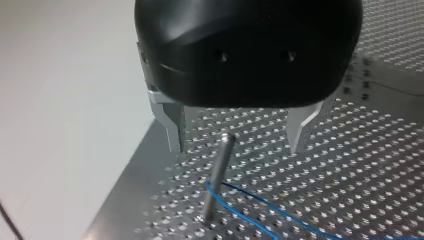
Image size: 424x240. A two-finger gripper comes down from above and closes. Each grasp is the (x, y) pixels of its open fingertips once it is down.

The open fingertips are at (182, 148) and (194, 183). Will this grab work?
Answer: No

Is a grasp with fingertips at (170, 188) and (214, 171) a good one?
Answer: No

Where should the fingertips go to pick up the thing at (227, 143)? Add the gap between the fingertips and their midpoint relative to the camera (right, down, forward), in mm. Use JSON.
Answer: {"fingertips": [[204, 166], [242, 160]], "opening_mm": 32, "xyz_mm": [7, 27, 241]}

